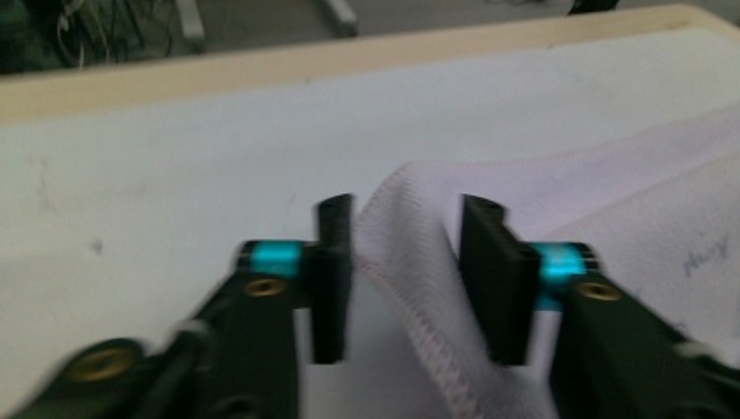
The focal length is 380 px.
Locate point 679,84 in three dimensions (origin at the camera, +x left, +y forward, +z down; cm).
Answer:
(-24.2, 29.4, -9.8)

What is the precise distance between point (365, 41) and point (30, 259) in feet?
0.86

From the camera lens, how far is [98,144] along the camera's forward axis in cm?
19.2

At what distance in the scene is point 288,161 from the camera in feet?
0.65

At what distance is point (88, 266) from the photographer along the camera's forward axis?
152 millimetres

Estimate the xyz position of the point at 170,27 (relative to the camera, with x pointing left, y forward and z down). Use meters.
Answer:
(0.771, 1.446, -0.702)

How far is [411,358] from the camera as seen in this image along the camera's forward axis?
5.62 inches

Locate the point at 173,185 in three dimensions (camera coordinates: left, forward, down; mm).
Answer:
(94, 181, -11)

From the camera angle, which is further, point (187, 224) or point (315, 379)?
point (187, 224)

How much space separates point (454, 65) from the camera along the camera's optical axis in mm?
273

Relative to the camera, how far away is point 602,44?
32.3 cm

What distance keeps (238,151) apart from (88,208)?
72 mm

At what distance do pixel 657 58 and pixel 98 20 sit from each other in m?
1.52

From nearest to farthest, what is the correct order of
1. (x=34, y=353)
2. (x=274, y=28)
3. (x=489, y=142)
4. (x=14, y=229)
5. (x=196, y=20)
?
(x=34, y=353)
(x=14, y=229)
(x=489, y=142)
(x=196, y=20)
(x=274, y=28)

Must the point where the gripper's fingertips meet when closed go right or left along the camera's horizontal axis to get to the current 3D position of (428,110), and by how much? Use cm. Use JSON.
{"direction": "right", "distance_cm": 2.7}

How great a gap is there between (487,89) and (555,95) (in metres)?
0.05

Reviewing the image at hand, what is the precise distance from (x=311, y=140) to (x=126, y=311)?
118 millimetres

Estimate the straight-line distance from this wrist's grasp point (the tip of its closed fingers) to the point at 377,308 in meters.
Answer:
0.05

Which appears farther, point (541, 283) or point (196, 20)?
point (196, 20)

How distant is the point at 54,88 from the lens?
0.759 ft

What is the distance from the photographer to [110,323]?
139mm

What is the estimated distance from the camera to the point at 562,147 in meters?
0.23

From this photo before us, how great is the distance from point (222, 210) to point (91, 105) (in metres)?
0.12

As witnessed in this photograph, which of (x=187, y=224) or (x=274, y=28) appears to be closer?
(x=187, y=224)

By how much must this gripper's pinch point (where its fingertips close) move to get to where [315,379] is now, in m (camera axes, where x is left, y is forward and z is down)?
(0.029, 0.021, 0.053)

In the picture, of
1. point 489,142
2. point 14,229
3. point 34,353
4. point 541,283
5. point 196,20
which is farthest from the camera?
point 196,20

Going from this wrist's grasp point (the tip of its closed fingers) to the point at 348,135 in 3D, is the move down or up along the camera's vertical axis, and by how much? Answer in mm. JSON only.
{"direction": "up", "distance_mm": 50}
